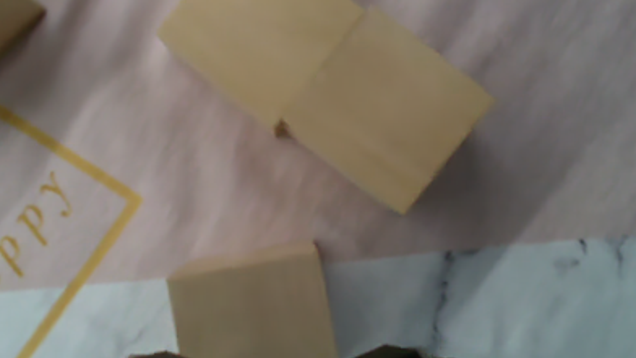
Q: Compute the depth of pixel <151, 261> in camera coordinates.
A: Roughly 336 millimeters
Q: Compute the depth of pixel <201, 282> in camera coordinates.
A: Roughly 279 millimeters
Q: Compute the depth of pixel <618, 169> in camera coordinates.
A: Roughly 348 millimeters
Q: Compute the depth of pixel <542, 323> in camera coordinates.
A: Roughly 345 millimeters
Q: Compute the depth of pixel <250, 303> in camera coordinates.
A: Roughly 279 millimeters
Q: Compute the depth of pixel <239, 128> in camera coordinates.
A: Roughly 338 millimeters
